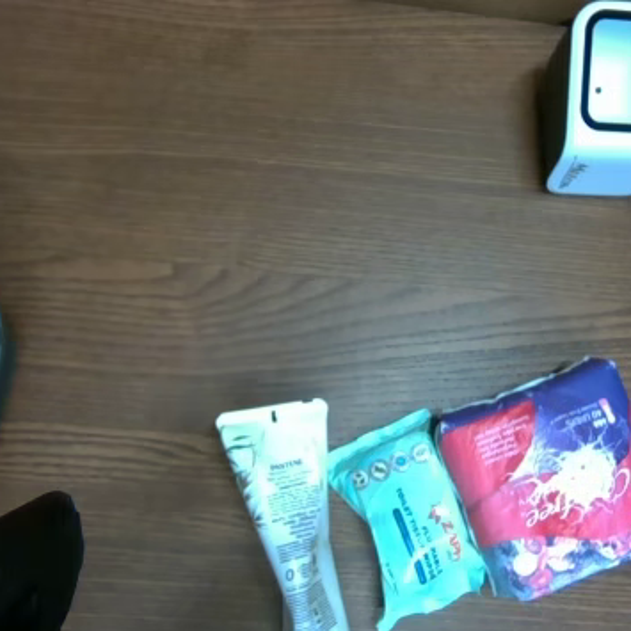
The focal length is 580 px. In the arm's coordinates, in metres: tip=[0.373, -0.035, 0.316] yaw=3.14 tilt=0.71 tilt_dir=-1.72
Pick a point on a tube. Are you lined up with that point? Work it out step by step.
Tube: at (274, 436)
Spot straight below the gripper: (315, 479)
Error right in the picture ≈ -0.028 m
Error up in the picture ≈ 0.027 m
Picture right, in the arm's axes = (cos(yaw), sin(yaw)) = (cos(3.14), sin(3.14)) = (-1.000, 0.002)
Picture up, in the arm's axes = (-sin(yaw), cos(yaw)) = (-0.002, -1.000)
Move = error right × picture right + error up × picture up = -0.028 × (-1.000, 0.002) + 0.027 × (-0.002, -1.000) = (0.028, -0.027) m
New position = tip + move = (0.373, -0.035) + (0.028, -0.027) = (0.401, -0.062) m
Length of the move = √(0.028² + (-0.027)²) = 0.039 m
Lined up (within 0.02 m)? 0.039 ≥ 0.02, so no
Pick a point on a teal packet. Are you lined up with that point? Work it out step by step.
Teal packet: at (390, 477)
Spot straight below the gripper: (315, 479)
Error right in the picture ≈ 0.049 m
Error up in the picture ≈ 0.002 m
Picture right, in the arm's axes = (cos(yaw), sin(yaw)) = (cos(3.14), sin(3.14)) = (-1.000, 0.002)
Picture up, in the arm's axes = (-sin(yaw), cos(yaw)) = (-0.002, -1.000)
Move = error right × picture right + error up × picture up = 0.049 × (-1.000, 0.002) + 0.002 × (-0.002, -1.000) = (-0.049, -0.002) m
New position = tip + move = (0.373, -0.035) + (-0.049, -0.002) = (0.324, -0.037) m
Length of the move = √((-0.049)² + (-0.002)²) = 0.049 m
Lined up (within 0.02 m)? 0.049 ≥ 0.02, so no
